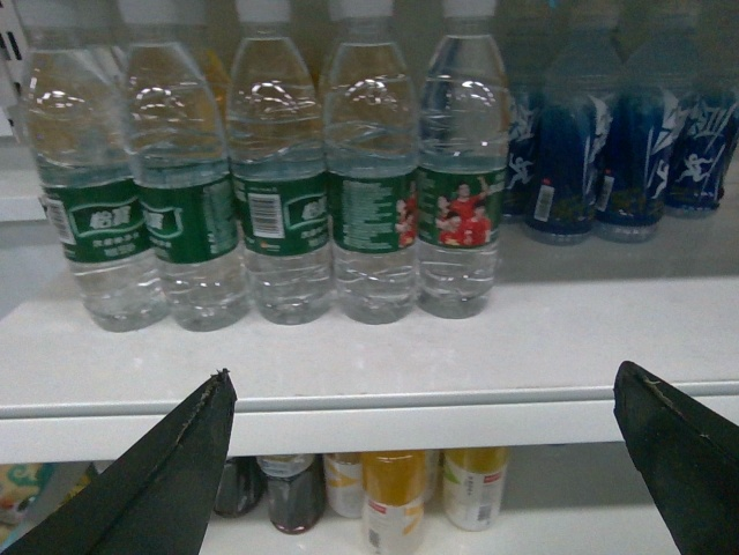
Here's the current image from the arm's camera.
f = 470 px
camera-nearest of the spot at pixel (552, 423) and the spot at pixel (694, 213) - The spot at pixel (552, 423)
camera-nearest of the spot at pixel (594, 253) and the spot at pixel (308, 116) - The spot at pixel (308, 116)
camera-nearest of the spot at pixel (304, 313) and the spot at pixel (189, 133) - The spot at pixel (189, 133)
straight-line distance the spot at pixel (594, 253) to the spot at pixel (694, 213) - 16.7cm
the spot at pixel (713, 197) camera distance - 52.0cm
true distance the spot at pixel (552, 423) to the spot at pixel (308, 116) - 25.0cm
